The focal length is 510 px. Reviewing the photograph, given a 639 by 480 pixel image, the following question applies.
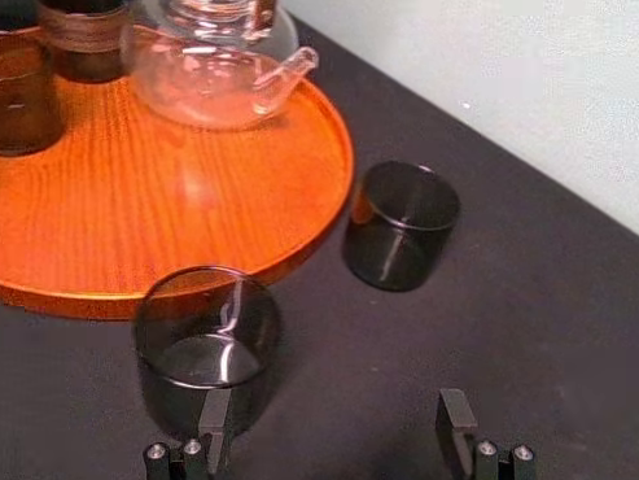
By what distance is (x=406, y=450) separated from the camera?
25.9cm

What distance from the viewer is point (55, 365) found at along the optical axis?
0.841ft

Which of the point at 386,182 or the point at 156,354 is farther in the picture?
the point at 386,182

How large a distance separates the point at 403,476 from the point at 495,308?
0.139m

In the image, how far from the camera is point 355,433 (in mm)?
261

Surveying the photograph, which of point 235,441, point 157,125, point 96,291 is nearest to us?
point 235,441

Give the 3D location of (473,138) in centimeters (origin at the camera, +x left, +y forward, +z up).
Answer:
(-14.8, 49.1, 9.7)

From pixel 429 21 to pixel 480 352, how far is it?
34.3 cm

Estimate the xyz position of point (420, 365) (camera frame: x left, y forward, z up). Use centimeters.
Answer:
(-5.9, 29.9, -7.4)

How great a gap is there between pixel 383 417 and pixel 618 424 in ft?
0.471

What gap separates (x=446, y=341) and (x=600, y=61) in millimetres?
270

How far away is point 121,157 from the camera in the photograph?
0.375 m

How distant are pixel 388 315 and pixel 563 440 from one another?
0.120m

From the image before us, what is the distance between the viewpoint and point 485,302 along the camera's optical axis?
343 mm

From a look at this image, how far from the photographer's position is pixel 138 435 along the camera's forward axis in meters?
0.240

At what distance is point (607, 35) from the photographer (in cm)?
39.9

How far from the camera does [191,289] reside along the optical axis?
25.1 cm

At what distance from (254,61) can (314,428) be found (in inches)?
10.37

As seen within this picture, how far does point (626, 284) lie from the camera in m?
0.382

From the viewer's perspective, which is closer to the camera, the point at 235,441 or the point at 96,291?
the point at 235,441

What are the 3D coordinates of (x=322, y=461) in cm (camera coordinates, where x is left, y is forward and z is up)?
(-0.1, 24.8, -10.9)

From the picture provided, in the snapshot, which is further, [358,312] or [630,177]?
[630,177]

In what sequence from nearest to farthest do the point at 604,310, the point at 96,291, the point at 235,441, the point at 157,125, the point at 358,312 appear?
the point at 235,441, the point at 96,291, the point at 358,312, the point at 604,310, the point at 157,125
